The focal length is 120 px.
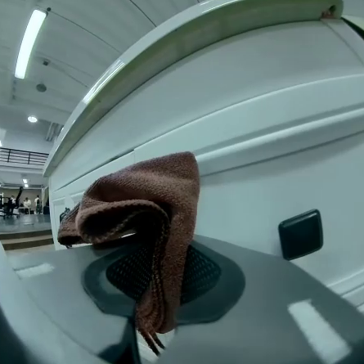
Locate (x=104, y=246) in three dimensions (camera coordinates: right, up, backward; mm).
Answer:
(-53, -47, -73)

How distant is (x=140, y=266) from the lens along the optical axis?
0.077 meters

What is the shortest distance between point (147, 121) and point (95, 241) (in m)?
0.137

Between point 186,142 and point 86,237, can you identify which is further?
point 186,142

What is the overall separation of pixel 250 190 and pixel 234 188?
0.044 ft

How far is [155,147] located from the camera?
12.9cm

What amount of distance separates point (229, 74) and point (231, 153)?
0.083 metres

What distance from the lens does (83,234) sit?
6.6 centimetres

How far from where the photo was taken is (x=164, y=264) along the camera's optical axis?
83 mm

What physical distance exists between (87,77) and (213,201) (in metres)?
3.239

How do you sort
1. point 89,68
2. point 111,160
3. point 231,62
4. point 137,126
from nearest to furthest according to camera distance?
1. point 231,62
2. point 137,126
3. point 111,160
4. point 89,68

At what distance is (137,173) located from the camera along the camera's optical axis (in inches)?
3.48

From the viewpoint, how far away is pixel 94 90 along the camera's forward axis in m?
0.146

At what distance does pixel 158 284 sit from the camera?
0.269 feet

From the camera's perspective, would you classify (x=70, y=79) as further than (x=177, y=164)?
Yes

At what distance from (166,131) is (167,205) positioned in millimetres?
82

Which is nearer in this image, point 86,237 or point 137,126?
point 86,237

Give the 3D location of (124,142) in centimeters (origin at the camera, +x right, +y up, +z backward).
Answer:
(-8.0, 5.5, -15.7)

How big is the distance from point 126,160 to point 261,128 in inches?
5.98

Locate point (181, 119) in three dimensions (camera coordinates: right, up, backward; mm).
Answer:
(0, 65, -118)

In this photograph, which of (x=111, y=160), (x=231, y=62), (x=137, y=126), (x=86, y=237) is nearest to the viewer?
(x=86, y=237)

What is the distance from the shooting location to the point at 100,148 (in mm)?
189

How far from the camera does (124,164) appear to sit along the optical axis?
153mm
